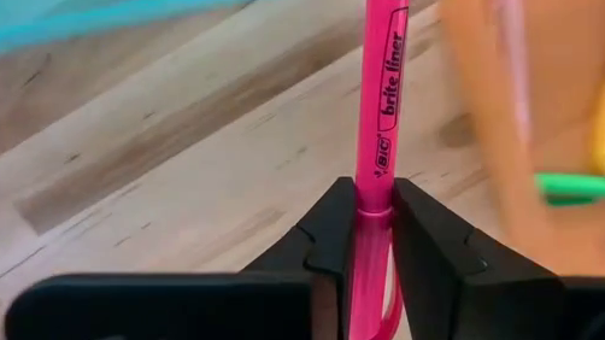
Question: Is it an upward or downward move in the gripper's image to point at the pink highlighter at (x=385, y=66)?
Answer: up

